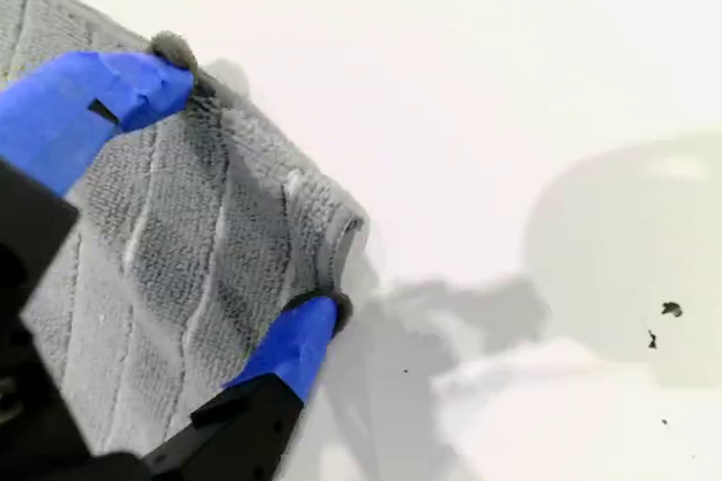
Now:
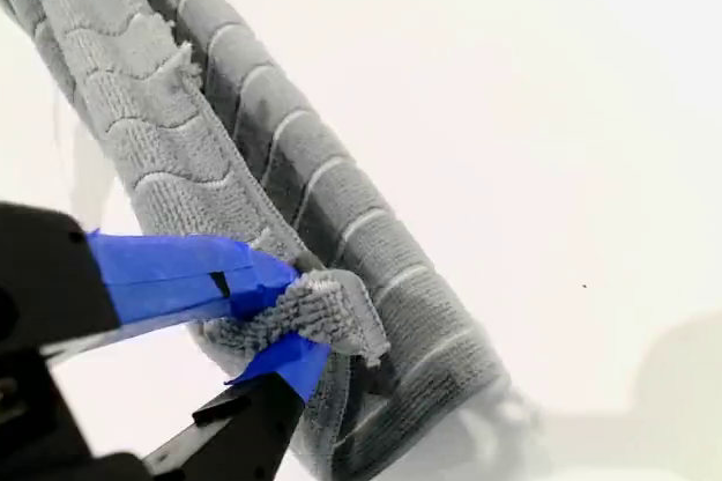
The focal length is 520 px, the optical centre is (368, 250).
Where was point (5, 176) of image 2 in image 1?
out of view
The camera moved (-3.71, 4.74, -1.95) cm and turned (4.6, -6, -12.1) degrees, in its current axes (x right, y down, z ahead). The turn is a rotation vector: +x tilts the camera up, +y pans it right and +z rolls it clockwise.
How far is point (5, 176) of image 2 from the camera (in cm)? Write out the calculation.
Match in image 1: out of view, so can't triangulate
Estimated depth ~ 32.7 cm
